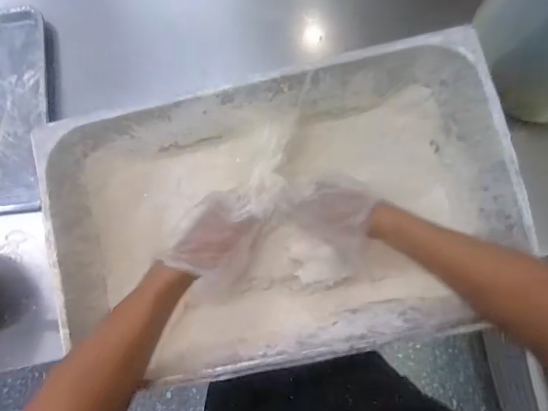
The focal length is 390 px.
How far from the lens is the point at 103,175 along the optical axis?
525mm

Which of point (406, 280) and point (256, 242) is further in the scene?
point (406, 280)

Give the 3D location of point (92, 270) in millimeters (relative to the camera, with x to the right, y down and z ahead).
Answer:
(-242, 87, 504)

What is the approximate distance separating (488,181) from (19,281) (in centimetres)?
65.7

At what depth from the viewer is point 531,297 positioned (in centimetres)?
38.4

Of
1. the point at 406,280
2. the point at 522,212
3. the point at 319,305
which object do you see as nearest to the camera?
the point at 522,212

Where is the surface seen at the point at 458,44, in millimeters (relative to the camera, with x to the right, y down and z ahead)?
(203, -179, 465)

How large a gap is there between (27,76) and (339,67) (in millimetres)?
478

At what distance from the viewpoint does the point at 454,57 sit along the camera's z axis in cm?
47.1

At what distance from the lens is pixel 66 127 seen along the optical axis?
0.451 meters

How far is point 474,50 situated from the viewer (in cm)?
46.0

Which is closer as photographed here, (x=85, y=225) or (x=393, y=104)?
(x=85, y=225)

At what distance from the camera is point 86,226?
0.509 meters

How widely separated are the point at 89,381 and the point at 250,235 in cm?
21.9

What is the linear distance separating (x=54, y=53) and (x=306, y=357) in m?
0.597

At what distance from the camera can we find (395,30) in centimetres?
71.1

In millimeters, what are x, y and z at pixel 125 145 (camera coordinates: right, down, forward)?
(-208, -84, 537)

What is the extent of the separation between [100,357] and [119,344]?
0.79 inches

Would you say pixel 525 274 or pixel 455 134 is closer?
pixel 525 274

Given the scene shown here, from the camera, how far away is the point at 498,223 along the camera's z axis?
46.4 cm

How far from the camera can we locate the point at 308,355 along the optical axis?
1.376 feet

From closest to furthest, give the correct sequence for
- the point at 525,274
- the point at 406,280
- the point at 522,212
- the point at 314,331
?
the point at 525,274 → the point at 522,212 → the point at 314,331 → the point at 406,280

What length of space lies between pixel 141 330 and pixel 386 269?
339mm
